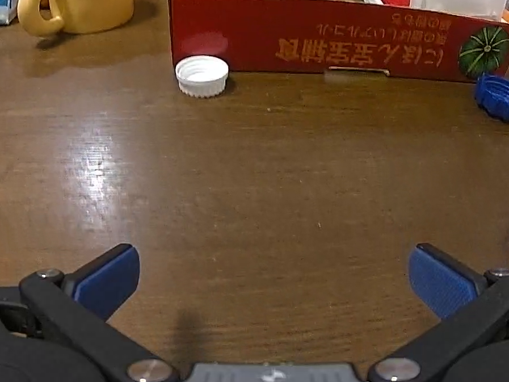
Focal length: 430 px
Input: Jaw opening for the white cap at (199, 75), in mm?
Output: 38mm
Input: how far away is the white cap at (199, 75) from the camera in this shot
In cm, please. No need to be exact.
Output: 32cm
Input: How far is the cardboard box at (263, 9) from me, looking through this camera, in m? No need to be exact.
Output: 0.32m
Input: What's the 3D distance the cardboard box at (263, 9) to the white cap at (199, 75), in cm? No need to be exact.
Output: 7cm
